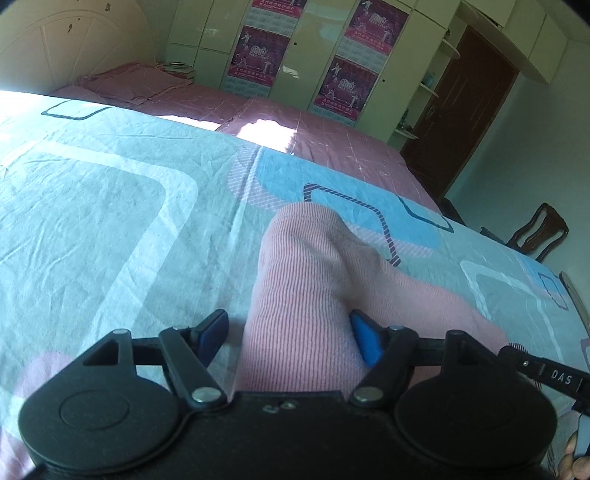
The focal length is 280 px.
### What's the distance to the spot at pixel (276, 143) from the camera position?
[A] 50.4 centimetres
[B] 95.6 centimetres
[B] 95.6 centimetres

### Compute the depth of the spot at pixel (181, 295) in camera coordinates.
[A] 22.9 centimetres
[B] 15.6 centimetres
[B] 15.6 centimetres

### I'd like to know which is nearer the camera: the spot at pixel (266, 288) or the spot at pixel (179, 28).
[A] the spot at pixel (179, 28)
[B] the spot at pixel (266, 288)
[B] the spot at pixel (266, 288)

